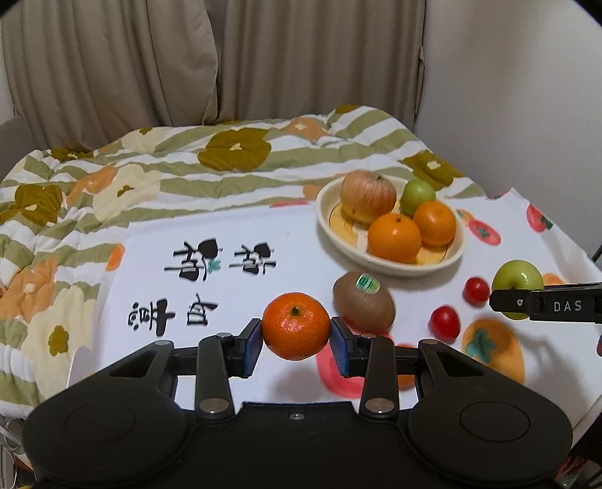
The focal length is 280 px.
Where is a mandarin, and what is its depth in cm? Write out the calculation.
Location: (296, 326)
Endpoints: (262, 326), (330, 326)
Span in the image = 330 - 262 = 68 px
Real span ≈ 3.5 cm
Distance from the camera = focal length * real span / span in the image = 280 * 3.5 / 68 = 14.4 cm
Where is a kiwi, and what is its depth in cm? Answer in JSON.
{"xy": [364, 303], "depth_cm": 23.9}
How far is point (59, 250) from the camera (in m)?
0.594
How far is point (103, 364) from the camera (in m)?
0.212
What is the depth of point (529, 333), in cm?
24.2
